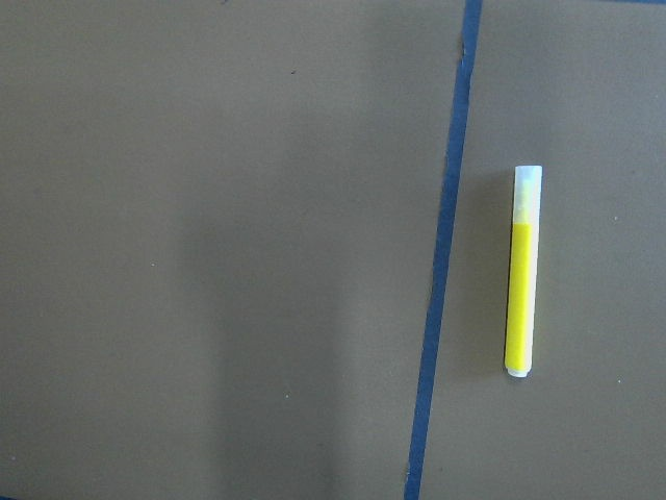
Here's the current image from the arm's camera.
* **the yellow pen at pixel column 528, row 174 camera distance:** 0.29 m
